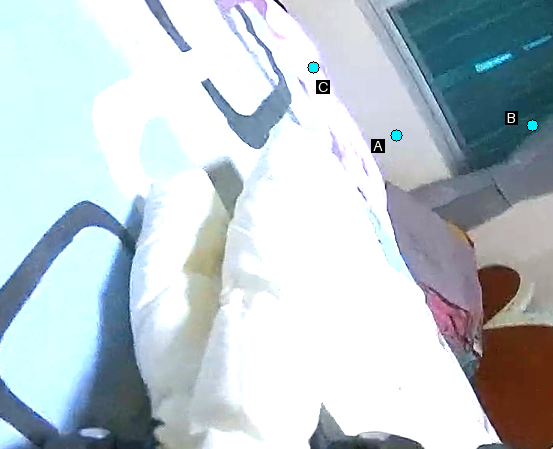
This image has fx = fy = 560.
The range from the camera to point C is 0.92 metres.
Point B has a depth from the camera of 2.09 metres.
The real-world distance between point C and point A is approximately 1.25 metres.
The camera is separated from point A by 2.10 metres.
